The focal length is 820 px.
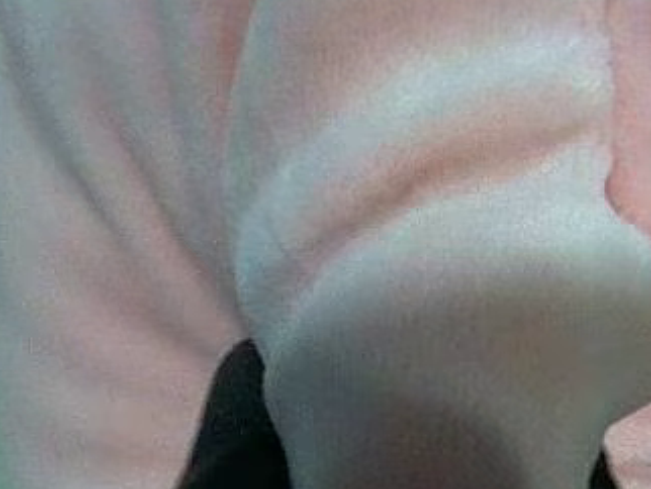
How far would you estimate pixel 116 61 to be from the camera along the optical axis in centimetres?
10.1

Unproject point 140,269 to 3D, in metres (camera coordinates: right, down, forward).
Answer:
(-0.025, 0.004, 0.110)

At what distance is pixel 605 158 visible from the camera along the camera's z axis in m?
0.064

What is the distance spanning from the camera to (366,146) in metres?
0.062

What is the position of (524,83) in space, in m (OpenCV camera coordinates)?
(0.015, -0.012, 0.063)

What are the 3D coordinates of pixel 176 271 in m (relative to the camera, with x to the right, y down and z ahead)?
(-0.019, 0.004, 0.108)

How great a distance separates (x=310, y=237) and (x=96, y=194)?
0.056 m

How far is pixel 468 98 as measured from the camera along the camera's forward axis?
62mm

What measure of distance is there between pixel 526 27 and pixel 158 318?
6.7 centimetres

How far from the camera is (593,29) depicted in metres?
0.068

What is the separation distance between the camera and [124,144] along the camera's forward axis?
105 mm

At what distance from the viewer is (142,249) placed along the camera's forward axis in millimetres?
109

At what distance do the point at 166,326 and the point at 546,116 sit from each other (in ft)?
0.219

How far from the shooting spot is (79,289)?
0.376ft

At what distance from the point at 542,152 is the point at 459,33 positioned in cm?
1.1

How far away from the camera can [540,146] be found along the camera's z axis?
0.062 meters
